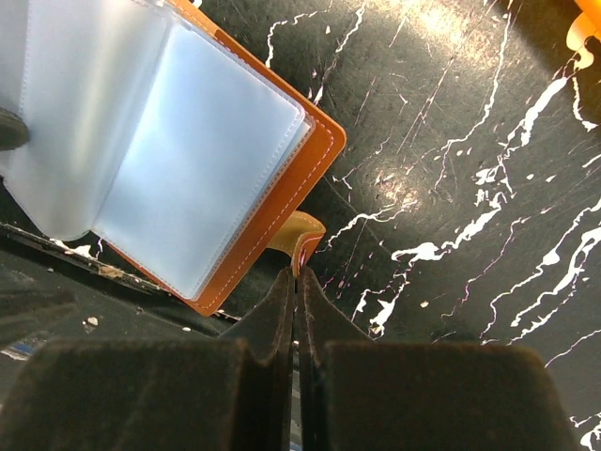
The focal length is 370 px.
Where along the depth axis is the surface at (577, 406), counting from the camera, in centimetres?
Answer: 20.8
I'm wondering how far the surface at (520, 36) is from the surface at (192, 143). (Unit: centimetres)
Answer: 12.1
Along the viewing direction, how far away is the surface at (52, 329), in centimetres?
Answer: 20.9
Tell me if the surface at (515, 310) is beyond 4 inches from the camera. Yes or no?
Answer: yes
